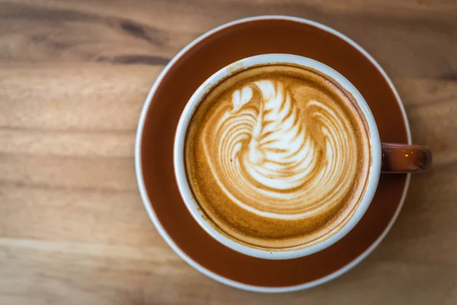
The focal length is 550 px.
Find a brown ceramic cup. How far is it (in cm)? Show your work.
Pixel: (377, 156)
Endpoints: (174, 152), (429, 161)
Span in pixels = √((429 - 174)² + (161 - 152)²) = 255 px
True span ≈ 12.3 cm
Depth = focal length × true span / span in pixels = 550 × 12.3 / 255 = 26.5 cm
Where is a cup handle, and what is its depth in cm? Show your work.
Pixel: (405, 158)
Endpoints: (382, 158), (431, 158)
Span in pixels = 431 - 382 = 49 px
True span ≈ 2.3 cm
Depth = focal length × true span / span in pixels = 550 × 2.3 / 49 = 25.8 cm
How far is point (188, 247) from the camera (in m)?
0.291
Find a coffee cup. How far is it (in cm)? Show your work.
Pixel: (288, 171)
Endpoints: (174, 152), (429, 159)
Span in pixels = √((429 - 174)² + (159 - 152)²) = 255 px
True span ≈ 12.7 cm
Depth = focal length × true span / span in pixels = 550 × 12.7 / 255 = 27.4 cm
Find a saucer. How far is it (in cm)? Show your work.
Pixel: (174, 105)
Endpoints: (247, 288), (279, 16)
Span in pixels = √((279 - 247)² + (288 - 16)²) = 274 px
True span ≈ 14.7 cm
Depth = focal length × true span / span in pixels = 550 × 14.7 / 274 = 29.5 cm
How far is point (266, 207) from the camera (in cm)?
27.0
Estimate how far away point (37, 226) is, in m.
0.316
